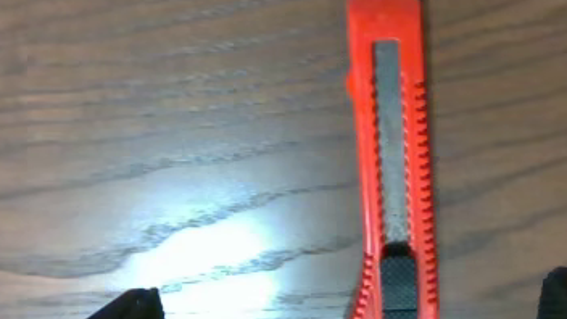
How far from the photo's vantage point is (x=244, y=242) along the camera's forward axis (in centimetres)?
20.8

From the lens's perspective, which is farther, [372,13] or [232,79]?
[232,79]

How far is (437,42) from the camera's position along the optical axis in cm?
17.3

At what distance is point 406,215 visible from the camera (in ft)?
0.60

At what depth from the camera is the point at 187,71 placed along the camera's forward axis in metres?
0.19

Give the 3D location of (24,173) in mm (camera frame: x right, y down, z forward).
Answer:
(-100, 5, 214)

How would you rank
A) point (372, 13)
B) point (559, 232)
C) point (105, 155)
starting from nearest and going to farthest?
point (372, 13) < point (559, 232) < point (105, 155)

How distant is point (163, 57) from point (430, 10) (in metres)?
0.10

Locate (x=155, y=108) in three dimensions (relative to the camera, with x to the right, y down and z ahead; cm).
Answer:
(-4.6, -1.9, 19.7)

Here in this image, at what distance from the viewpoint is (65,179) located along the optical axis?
0.695 feet

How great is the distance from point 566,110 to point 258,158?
111 millimetres

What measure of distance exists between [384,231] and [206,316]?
8.5 centimetres

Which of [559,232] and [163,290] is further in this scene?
[163,290]

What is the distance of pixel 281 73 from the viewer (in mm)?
185

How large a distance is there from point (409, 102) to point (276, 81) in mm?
48

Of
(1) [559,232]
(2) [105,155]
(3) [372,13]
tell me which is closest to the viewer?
(3) [372,13]

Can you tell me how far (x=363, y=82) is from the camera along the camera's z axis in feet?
0.57

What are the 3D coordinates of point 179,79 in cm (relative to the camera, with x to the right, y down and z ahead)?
(-3.7, -2.9, 19.2)

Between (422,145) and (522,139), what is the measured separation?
1.44 inches

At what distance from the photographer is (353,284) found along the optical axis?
0.21m

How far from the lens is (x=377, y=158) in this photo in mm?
180

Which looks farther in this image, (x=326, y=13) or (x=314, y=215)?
(x=314, y=215)

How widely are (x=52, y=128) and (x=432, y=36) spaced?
145 mm
